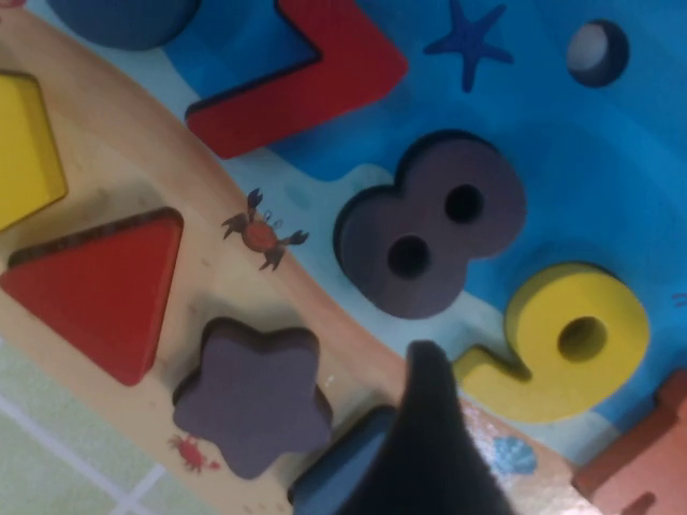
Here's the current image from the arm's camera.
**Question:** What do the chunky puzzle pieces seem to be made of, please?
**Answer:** They seem to be made of painted wood.

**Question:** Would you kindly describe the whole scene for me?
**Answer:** This is a close-up of a children's puzzle board with a printed beach and sea background, including little crabs and a starfish. Chunky coloured pieces sit on it, among them numbers and simple shapes in red, yellow and dark purple. A dark, blurry gripper part reaches in from the bottom edge.

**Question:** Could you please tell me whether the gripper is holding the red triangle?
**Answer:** No, it isn't.

**Question:** What's the distance to the point at column 646, row 380 from the camera position (centimetres)? Digits only.
**Answer:** 14.7

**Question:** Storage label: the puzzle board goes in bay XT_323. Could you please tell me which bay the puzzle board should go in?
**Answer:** It should go in bay XT_323.

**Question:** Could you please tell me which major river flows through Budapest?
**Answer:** The Danube

